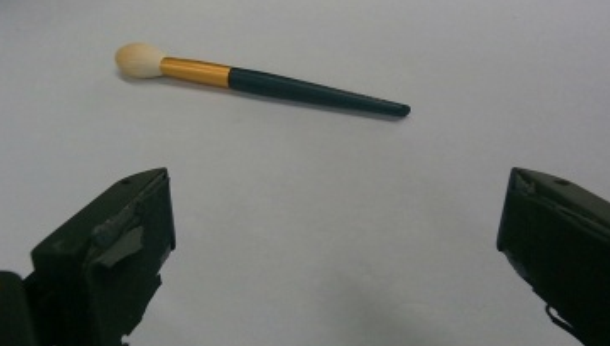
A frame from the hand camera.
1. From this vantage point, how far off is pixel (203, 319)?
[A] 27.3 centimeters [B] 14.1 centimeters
[B]
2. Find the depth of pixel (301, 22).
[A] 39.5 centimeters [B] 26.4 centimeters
[B]
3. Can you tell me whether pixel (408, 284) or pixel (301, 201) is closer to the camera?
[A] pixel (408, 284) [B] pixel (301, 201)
[A]
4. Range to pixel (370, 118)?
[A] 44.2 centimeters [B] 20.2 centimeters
[B]
